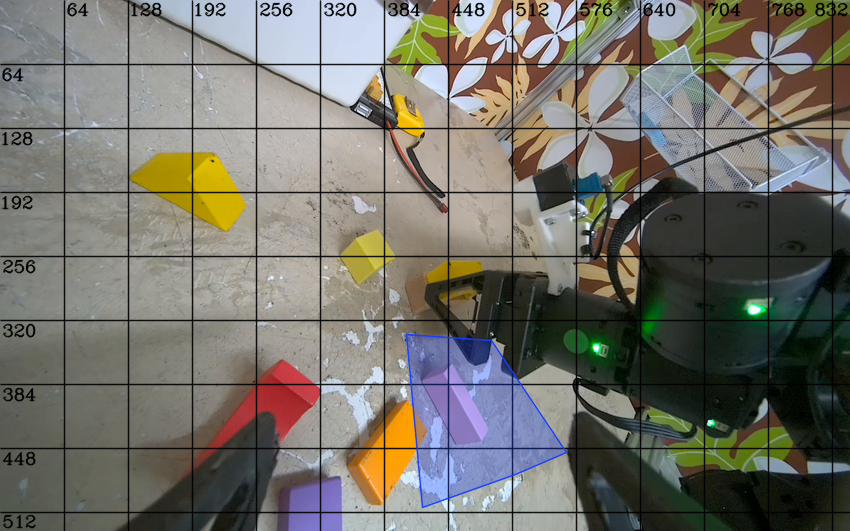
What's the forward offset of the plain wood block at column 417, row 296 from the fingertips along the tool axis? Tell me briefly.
Something like 7.2 in.

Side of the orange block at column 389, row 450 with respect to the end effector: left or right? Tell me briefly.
Hmm, left.

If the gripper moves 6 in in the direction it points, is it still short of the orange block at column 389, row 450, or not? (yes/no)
No

